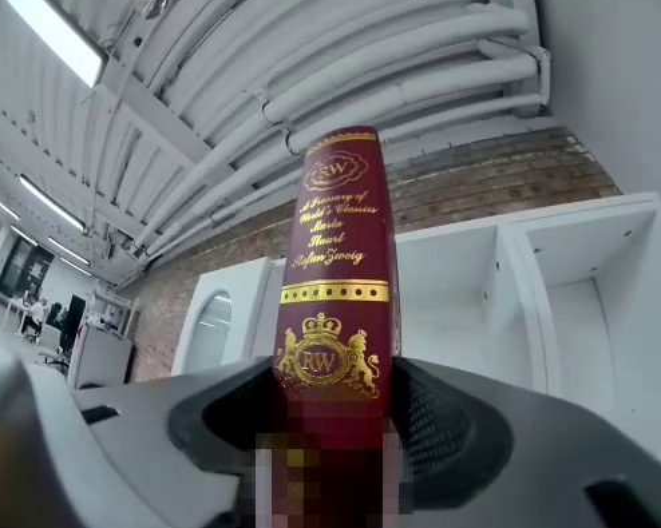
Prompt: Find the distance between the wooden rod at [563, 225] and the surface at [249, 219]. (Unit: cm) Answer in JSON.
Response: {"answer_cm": null}

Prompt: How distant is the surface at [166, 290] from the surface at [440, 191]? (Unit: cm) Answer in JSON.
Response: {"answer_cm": 232.7}

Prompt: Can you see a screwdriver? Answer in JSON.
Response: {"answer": false}

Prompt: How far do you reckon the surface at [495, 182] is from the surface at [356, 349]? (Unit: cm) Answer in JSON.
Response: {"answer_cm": 78.3}

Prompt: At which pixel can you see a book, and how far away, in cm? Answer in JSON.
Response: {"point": [335, 276], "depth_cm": 7.6}

